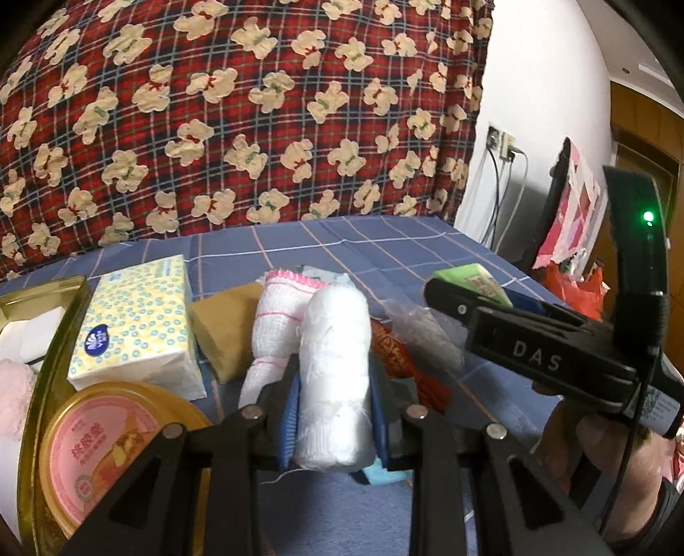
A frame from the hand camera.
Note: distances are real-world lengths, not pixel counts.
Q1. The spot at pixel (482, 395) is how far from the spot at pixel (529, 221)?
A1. 96.7 centimetres

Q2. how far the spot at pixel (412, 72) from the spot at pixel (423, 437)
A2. 56.8 centimetres

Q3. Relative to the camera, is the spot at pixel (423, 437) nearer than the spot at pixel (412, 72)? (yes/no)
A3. yes

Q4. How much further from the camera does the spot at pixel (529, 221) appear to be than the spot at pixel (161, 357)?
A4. 72.6 centimetres

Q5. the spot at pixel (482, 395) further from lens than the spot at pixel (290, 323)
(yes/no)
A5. yes

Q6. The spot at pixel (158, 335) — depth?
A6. 12.7 centimetres

